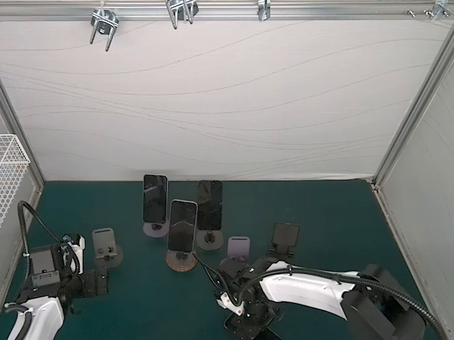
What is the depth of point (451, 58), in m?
0.919
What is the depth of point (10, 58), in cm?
93.4
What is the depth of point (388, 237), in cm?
112.1
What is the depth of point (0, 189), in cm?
71.0
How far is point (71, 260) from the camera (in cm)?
76.1
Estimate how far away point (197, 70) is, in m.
0.953
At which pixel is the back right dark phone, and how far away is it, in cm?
(210, 196), 100.8 cm
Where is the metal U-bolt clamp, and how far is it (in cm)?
(105, 21), 81.5 cm
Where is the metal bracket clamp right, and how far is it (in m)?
(441, 6), 0.788 m
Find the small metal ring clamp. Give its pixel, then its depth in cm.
(264, 8), 80.5 cm
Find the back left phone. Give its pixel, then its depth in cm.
(155, 203), 104.5 cm
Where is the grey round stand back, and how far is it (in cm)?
(207, 240), 109.6 cm
